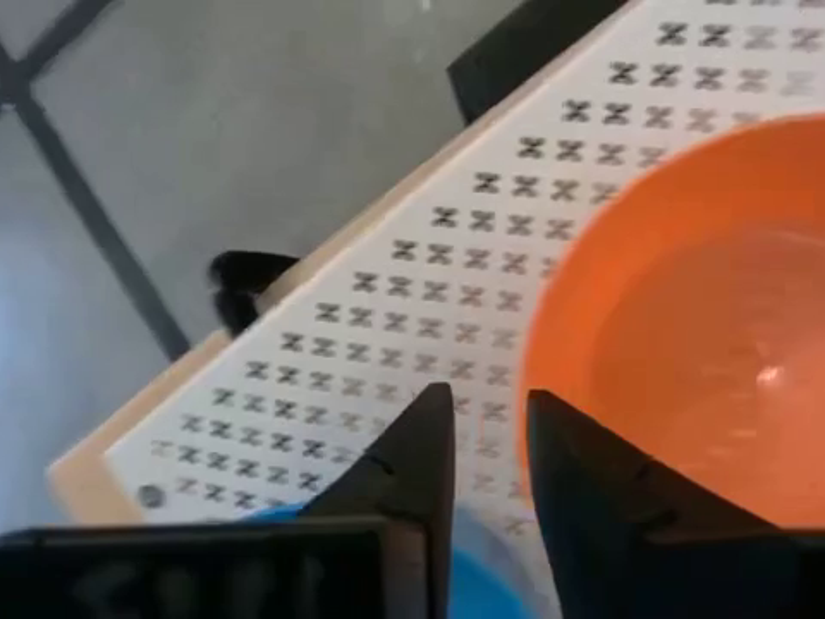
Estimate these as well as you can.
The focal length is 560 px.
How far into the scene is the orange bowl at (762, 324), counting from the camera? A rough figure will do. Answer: 0.15 m
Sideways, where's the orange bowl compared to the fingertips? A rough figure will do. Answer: 0.07 m to the right
